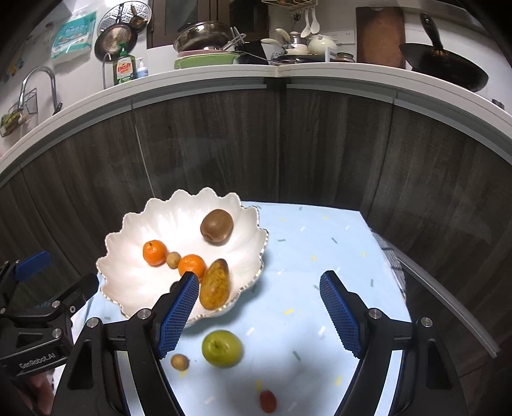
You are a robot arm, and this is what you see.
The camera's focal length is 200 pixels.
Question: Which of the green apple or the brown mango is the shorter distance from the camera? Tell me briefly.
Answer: the green apple

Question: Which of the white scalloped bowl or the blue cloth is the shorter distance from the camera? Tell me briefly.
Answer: the white scalloped bowl

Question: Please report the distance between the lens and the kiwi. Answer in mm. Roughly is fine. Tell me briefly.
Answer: I'd estimate 331 mm.

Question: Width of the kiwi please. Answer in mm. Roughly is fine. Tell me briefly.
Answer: 56 mm, roughly.

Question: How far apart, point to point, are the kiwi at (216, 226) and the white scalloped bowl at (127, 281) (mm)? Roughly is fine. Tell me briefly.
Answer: approx 184 mm

